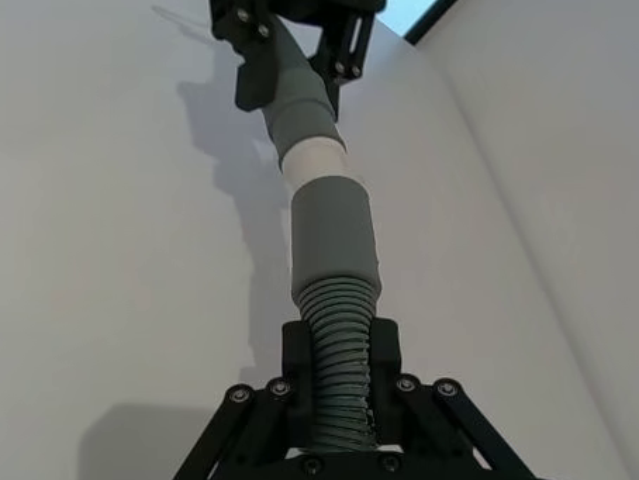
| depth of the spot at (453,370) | 36.2 centimetres. |
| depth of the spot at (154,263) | 25.1 centimetres. |
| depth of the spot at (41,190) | 23.6 centimetres. |
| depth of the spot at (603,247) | 56.0 centimetres. |
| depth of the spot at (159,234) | 26.5 centimetres. |
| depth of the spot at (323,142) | 21.6 centimetres. |
